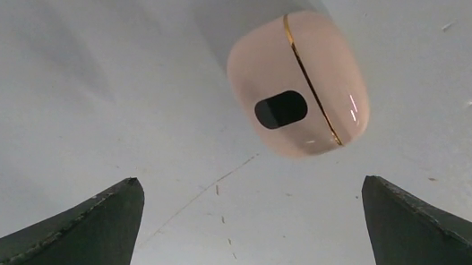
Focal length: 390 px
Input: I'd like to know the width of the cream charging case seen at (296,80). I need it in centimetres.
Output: Around 4.2cm.
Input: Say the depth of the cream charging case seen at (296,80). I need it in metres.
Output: Around 0.130m.
